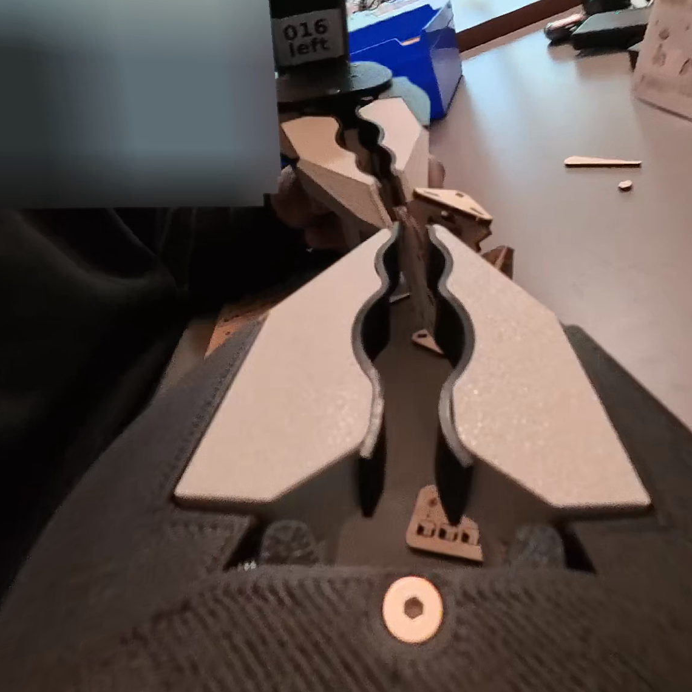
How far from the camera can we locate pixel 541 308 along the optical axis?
0.308 feet

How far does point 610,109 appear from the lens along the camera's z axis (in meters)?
0.39

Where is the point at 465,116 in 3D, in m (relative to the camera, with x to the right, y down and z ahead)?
(0.143, -0.271, 0.524)

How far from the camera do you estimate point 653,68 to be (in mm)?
355

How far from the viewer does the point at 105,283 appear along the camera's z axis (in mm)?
335

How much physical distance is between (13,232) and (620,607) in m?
0.33

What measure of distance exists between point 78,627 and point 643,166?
0.38 meters

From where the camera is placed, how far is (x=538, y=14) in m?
0.74

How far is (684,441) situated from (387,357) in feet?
0.72

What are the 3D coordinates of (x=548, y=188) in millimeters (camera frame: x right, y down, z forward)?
(157, -122, 341)

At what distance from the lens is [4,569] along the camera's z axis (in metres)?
0.25

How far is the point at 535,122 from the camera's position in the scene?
17.10 inches

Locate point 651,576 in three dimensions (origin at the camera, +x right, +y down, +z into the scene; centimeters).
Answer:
(3.6, 2.6, 5.6)

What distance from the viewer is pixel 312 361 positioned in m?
0.09

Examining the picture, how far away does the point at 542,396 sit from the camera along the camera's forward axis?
77mm
